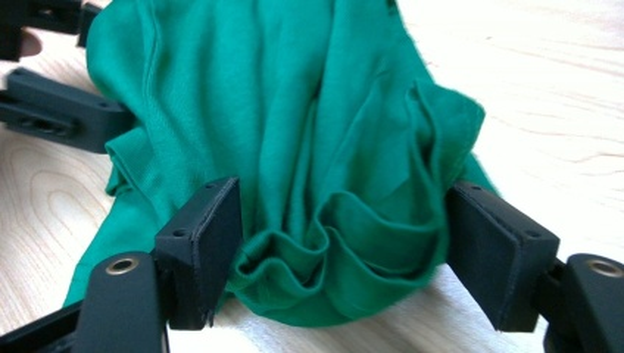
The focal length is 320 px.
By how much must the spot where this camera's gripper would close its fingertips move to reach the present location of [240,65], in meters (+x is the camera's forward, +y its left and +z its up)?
(0.011, 0.036, 0.049)

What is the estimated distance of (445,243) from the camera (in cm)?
8.5

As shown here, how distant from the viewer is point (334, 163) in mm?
96

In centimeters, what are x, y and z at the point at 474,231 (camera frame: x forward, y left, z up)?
(7.8, -4.0, -1.4)

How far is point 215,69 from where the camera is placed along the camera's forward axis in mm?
116

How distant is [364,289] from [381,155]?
3.9 centimetres

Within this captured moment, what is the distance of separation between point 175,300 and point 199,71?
0.080 metres

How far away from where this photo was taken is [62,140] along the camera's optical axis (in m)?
0.120

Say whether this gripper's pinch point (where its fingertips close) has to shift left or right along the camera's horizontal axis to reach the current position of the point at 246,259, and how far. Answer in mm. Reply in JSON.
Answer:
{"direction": "left", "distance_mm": 27}

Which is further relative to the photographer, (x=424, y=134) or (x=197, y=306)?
(x=424, y=134)

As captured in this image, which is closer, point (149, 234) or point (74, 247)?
point (149, 234)

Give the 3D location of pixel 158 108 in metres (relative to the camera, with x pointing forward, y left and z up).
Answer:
(0.103, 0.050, 0.022)

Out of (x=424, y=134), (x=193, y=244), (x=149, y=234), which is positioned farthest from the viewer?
(x=149, y=234)

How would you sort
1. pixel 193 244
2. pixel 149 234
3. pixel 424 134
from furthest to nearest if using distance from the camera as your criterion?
1. pixel 149 234
2. pixel 424 134
3. pixel 193 244

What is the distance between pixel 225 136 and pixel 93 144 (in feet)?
0.149

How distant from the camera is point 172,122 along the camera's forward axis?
0.103 meters

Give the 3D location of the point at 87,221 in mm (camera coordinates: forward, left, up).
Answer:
(154, 109, -22)

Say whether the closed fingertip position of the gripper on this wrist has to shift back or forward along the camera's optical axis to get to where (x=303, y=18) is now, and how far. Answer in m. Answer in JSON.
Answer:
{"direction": "forward", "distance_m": 0.023}

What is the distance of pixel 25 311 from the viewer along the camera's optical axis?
0.446 ft

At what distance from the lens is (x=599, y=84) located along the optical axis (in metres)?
0.142

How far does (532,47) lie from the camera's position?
159mm

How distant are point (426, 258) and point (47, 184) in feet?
0.636

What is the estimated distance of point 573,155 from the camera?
0.128m

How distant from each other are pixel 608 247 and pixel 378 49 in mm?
106

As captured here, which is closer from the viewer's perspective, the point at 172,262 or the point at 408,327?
the point at 172,262

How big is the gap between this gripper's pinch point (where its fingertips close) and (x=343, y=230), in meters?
0.025

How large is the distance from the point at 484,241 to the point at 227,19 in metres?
0.122
